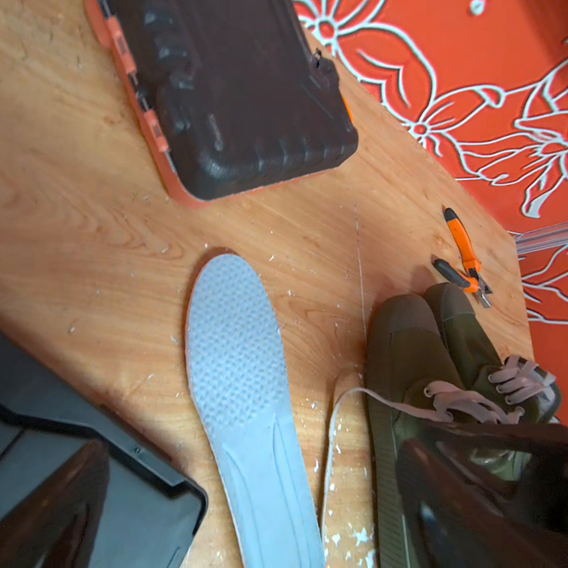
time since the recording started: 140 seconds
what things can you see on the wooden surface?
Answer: insole, pair of shoes, pliers, black and orange case, dark tray or case
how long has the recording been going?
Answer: 140 seconds
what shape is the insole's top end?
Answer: rounded
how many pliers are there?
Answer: one
How far away along the pointing direction is the insole at [243, 394] from the gripper fingertips (inches)? A rough figure will do. Format: JSON
Answer: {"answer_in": 4}
